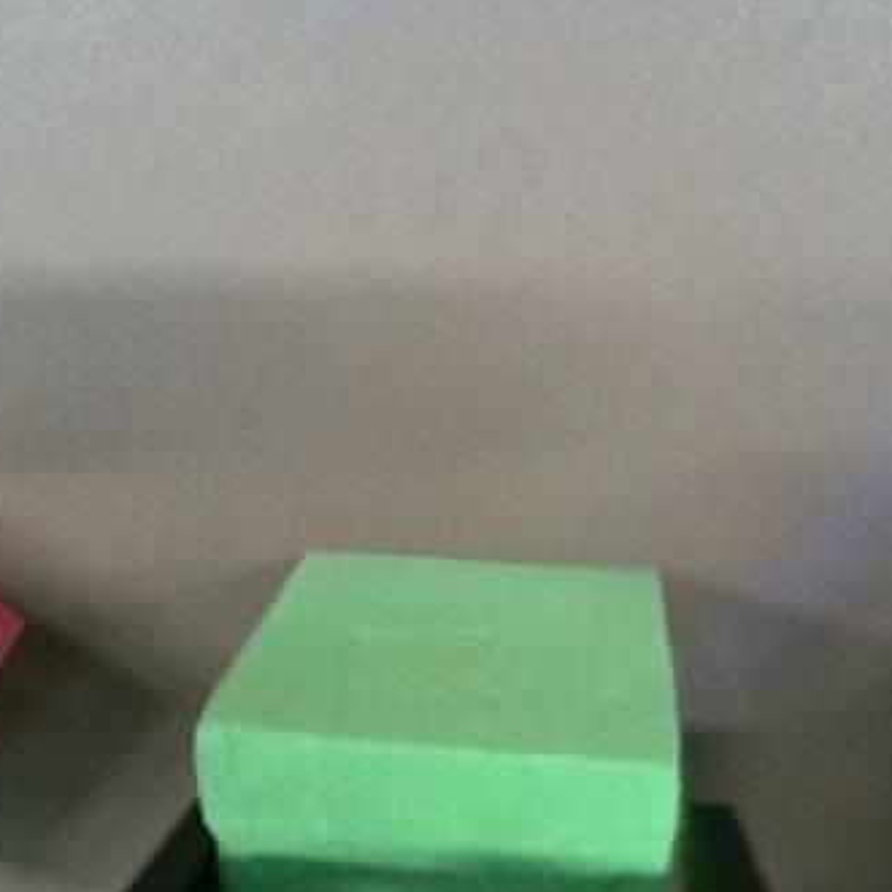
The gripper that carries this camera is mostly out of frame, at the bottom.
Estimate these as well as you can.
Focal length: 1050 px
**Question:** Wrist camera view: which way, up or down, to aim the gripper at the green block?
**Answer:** Up.

